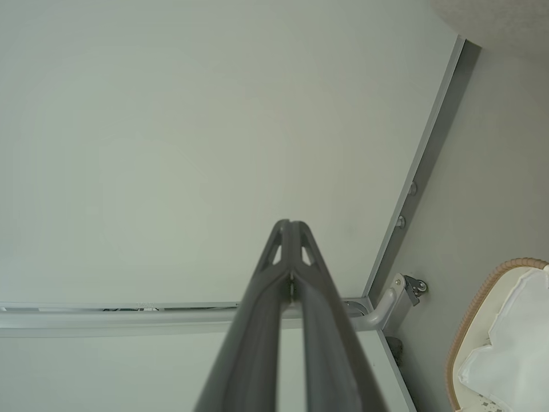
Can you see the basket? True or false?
True

